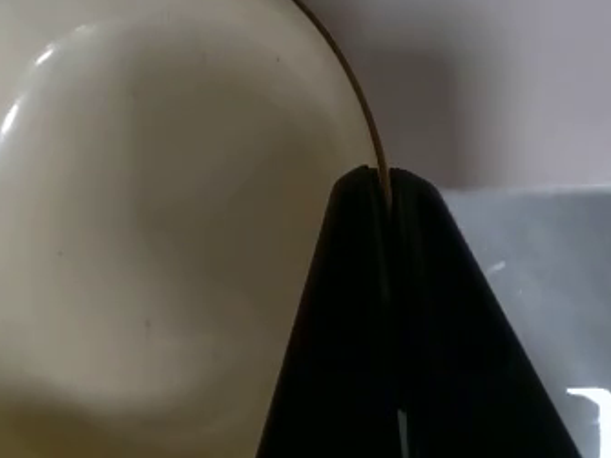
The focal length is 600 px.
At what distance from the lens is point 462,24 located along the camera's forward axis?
170mm

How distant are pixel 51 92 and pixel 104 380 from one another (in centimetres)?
8.3

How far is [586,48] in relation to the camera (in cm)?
16.1

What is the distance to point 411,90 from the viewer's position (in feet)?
0.573

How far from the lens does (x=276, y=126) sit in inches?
6.25

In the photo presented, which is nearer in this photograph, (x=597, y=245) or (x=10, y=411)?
(x=10, y=411)

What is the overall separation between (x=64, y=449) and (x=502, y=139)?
5.80 inches

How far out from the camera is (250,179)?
0.542 ft

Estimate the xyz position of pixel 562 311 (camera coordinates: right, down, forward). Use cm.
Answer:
(24.0, 7.6, 55.0)

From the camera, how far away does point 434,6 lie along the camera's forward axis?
17.1 cm

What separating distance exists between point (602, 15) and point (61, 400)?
18.5 cm

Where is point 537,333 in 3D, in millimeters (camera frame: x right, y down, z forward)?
(219, 98, 559)

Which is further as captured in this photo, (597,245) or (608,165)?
(597,245)

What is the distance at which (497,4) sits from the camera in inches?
6.57

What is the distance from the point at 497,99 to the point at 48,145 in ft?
0.425

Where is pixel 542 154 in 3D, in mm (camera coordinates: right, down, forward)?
(67, -21, 165)

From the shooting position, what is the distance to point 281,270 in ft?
0.543

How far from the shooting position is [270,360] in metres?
0.169

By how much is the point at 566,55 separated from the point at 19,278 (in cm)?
16.8

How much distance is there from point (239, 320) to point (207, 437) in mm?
32
